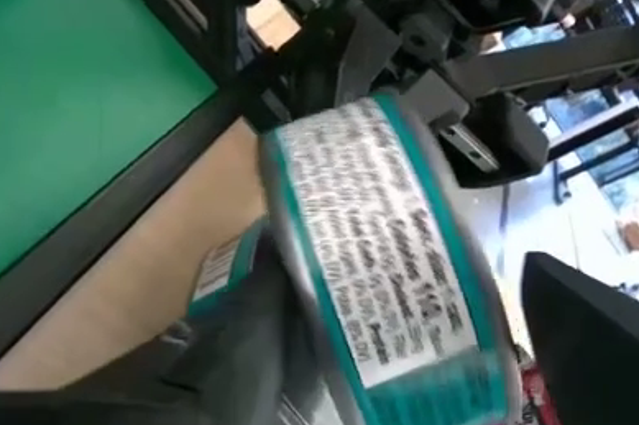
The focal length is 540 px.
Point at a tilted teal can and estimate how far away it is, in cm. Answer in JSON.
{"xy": [373, 276], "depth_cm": 9.4}
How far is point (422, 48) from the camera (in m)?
0.229
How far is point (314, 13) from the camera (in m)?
0.221
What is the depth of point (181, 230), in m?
0.184
